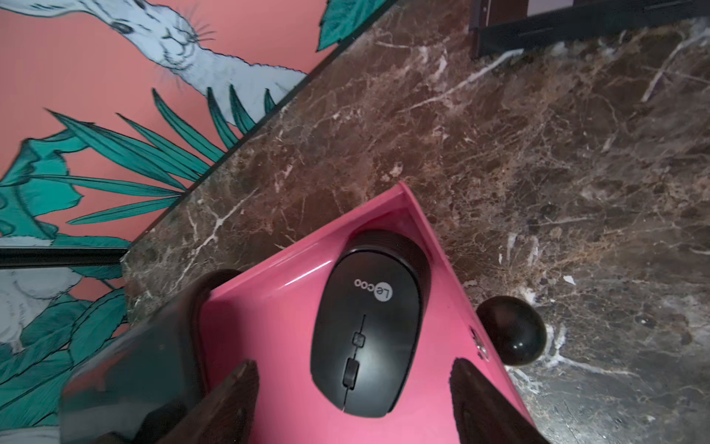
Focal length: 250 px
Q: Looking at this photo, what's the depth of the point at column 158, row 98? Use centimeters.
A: 32.9
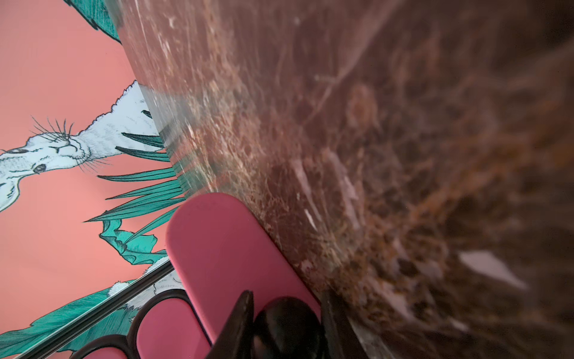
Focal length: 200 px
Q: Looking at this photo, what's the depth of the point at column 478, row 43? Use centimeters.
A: 2.6
